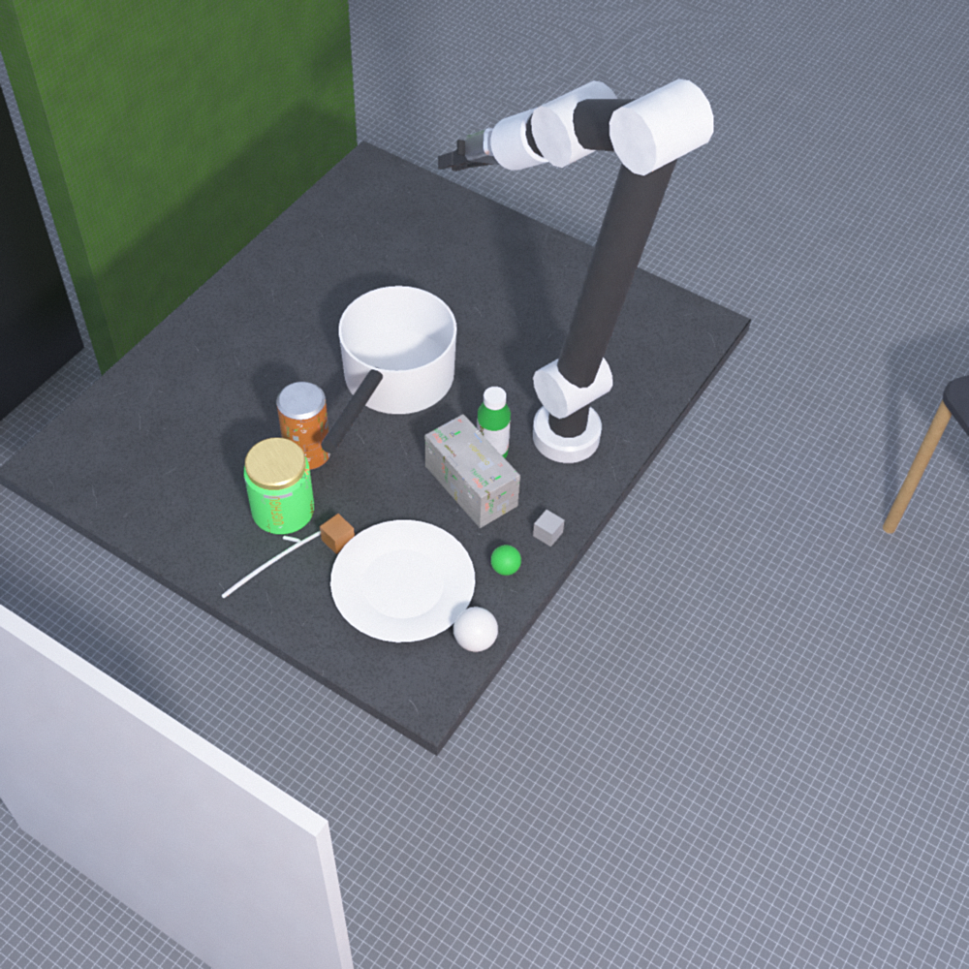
For this image, is the box @ (472, 470) less than 2.5 metres away from the camera? Return JSON.
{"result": true}
How far off is the cube @ (336, 533) from whoever took this picture? I need it in m. Return JSON.
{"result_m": 1.79}
Camera distance of the pot @ (393, 345)? I need it in m. Return JSON.
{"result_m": 2.03}
